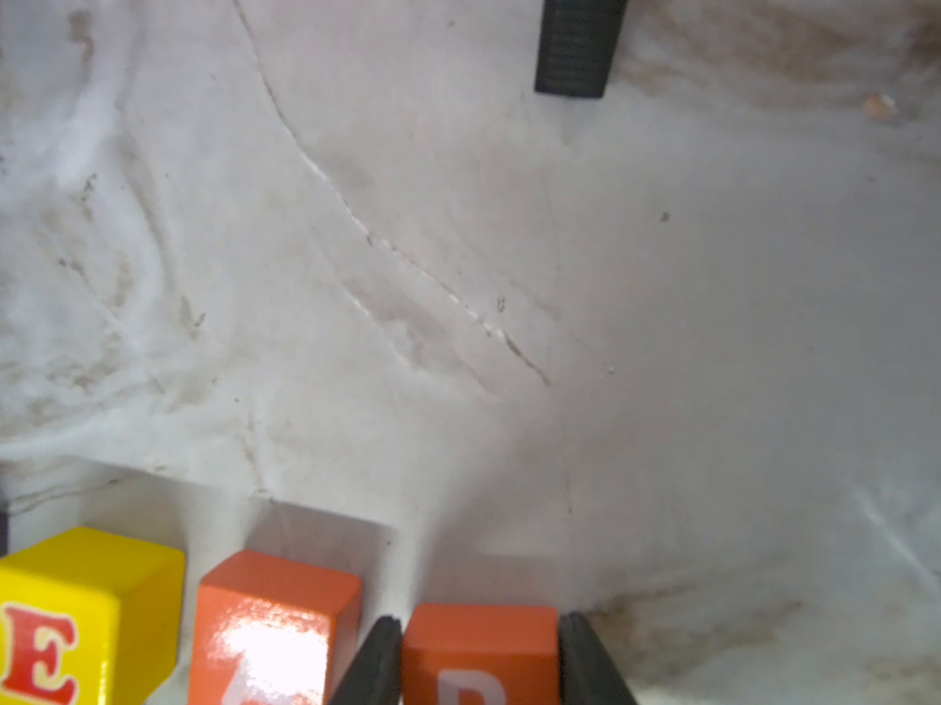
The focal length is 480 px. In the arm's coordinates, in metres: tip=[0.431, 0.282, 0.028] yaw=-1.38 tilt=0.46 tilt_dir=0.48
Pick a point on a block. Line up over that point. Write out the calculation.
Block: pixel (82, 607)
Spot straight below the gripper: (485, 642)
Gap right in the image ≈ -0.078 m
Gap up in the image ≈ 0.006 m
Image right, in the arm's axes = (cos(yaw), sin(yaw)) = (cos(-1.38), sin(-1.38)) = (0.190, -0.982)
Image up, in the arm's axes = (-sin(yaw), cos(yaw)) = (0.982, 0.190)
Move = gap right * image right + gap up * image up = -0.078 * (0.190, -0.982) + 0.006 * (0.982, 0.190) = (-0.009, 0.078) m
Goal = tip + move = (0.431, 0.282) + (-0.009, 0.078) = (0.422, 0.360) m
Length of the move = sqrt((-0.009)^2 + 0.078^2) = 0.079 m
Lined up already (within 0.02 m)? 0.079 >= 0.02, so no
